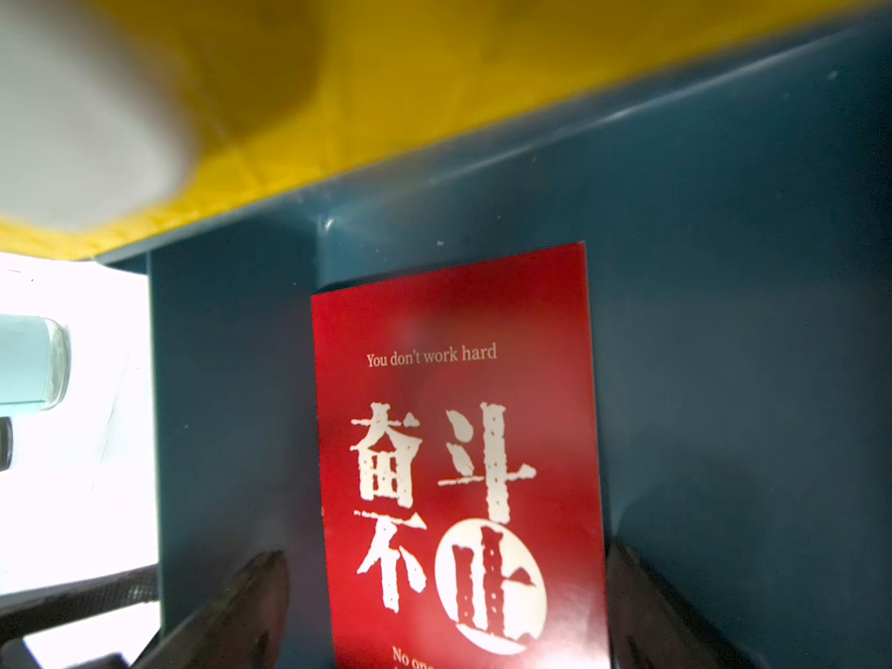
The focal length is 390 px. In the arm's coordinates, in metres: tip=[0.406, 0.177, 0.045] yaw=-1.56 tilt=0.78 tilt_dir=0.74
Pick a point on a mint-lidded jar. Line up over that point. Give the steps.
Mint-lidded jar: pixel (0, 357)
Going straight down, the gripper lands at: (483, 547)
Gap right in the image ≈ -0.404 m
Gap up in the image ≈ 0.060 m
Image right, in the arm's axes = (cos(yaw), sin(yaw)) = (cos(-1.56), sin(-1.56)) = (0.011, -1.000)
Image up, in the arm's axes = (-sin(yaw), cos(yaw)) = (1.000, 0.011)
Move = gap right · image right + gap up · image up = -0.404 · (0.011, -1.000) + 0.060 · (1.000, 0.011) = (0.056, 0.405) m
New position = tip + move = (0.406, 0.177) + (0.056, 0.405) = (0.462, 0.582) m
Distance to move = √(0.056² + 0.405²) = 0.409 m
Already lined up (within 0.02 m)? 0.409 ≥ 0.02, so no
